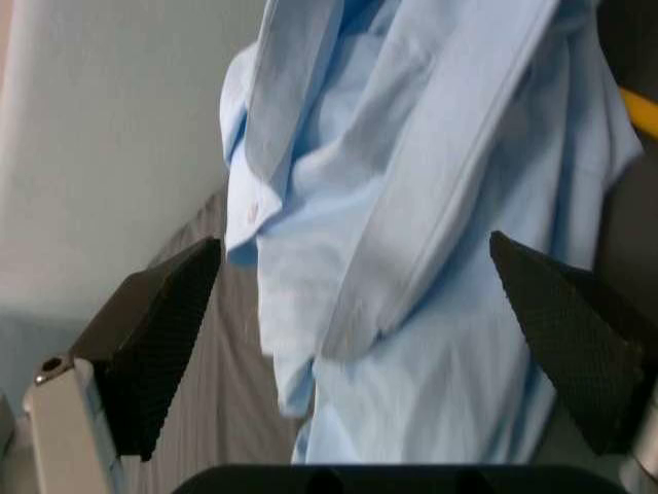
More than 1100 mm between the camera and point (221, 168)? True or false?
false
